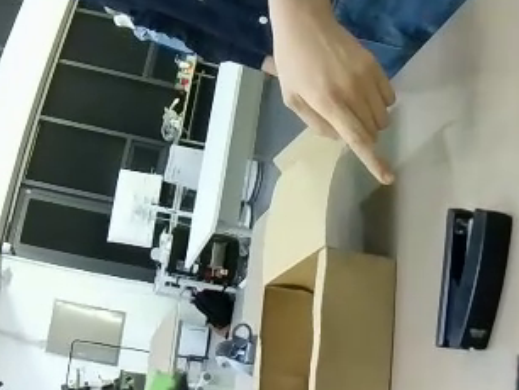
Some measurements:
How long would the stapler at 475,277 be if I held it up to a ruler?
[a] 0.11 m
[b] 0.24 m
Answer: a
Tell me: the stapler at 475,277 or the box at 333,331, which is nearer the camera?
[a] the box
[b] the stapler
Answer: b
